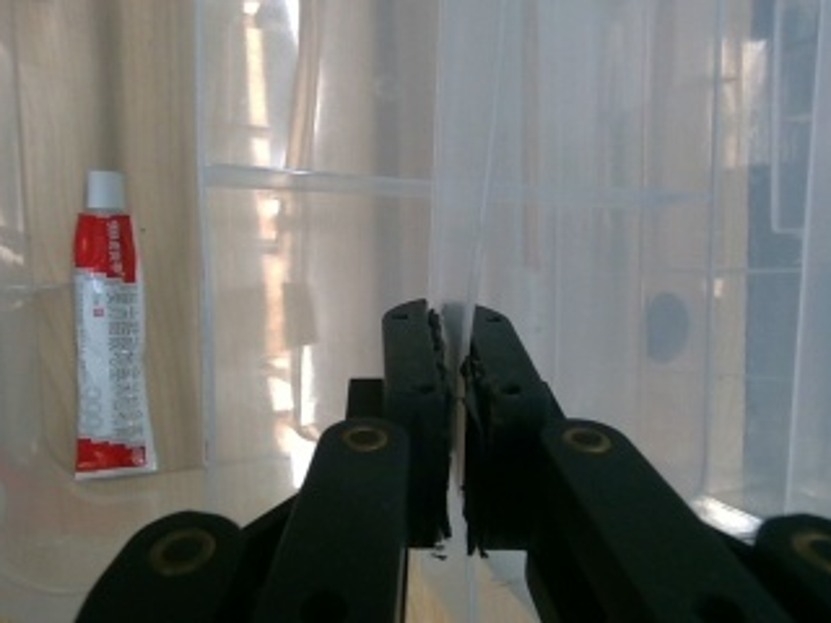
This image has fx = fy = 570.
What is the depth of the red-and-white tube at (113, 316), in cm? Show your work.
Real span ≈ 12.3 cm
Endpoints: (112, 172), (116, 473)
Span in the image = √((116 − 112)² + (473 − 172)²) = 301 px
Distance from the camera = focal length × real span ÷ span in the image = 570 × 12.3 ÷ 301 = 23.3 cm
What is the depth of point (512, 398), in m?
0.08
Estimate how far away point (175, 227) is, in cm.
23.6
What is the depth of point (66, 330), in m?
0.22
